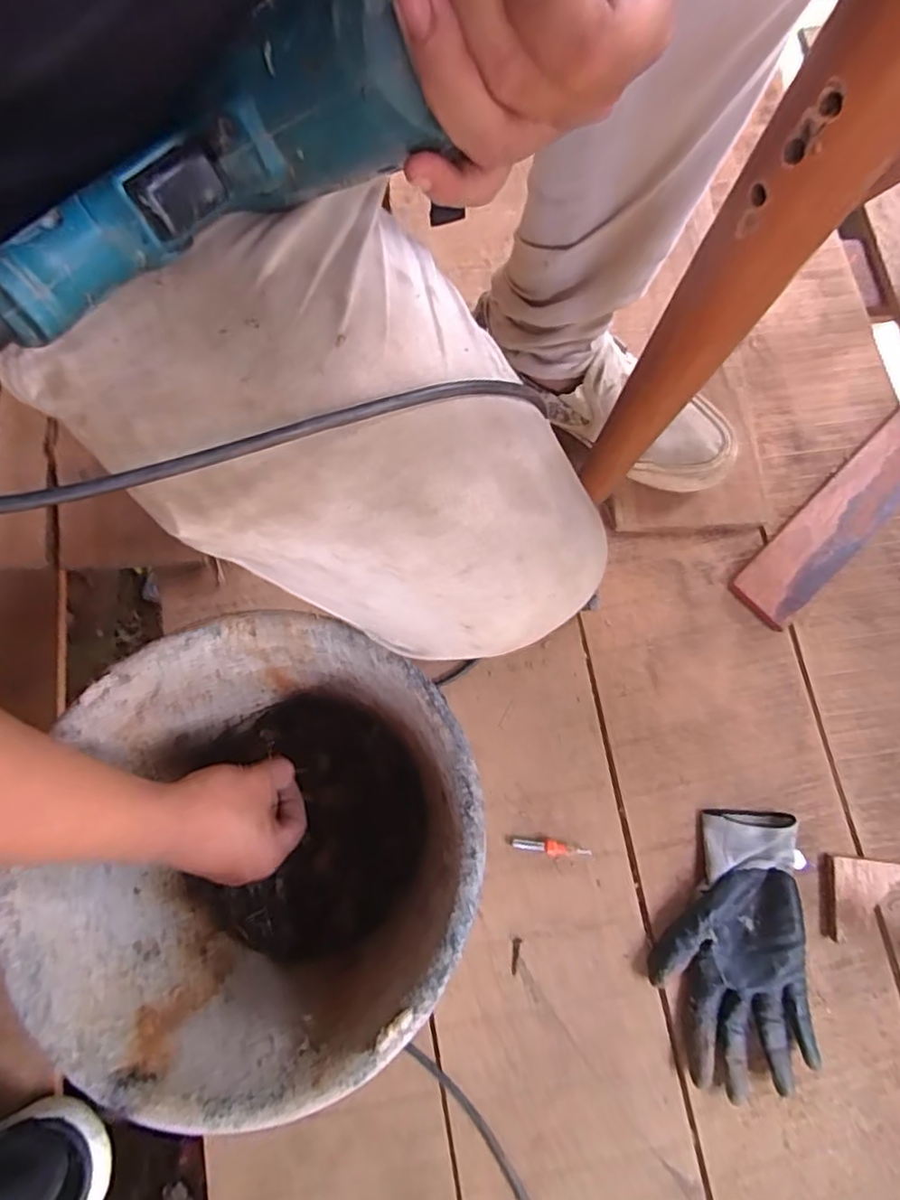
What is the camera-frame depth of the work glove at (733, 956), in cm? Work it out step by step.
Edges: (712, 809), (739, 1104)
True span across the view: about 24.6 cm
Span in the image = sqrt((739 - 712)^2 + (1104 - 809)^2) = 296 px
Focal length: about 630 px
Depth = focal length * true span / span in the image = 630 * 24.6 / 296 = 52.4 cm
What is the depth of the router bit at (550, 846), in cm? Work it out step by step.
Edges: (510, 838), (590, 855)
True span across the view: about 7.1 cm
Span in the image = sqrt((590 - 510)^2 + (855 - 838)^2) = 82 px
Depth = focal length * true span / span in the image = 630 * 7.1 / 82 = 54.5 cm
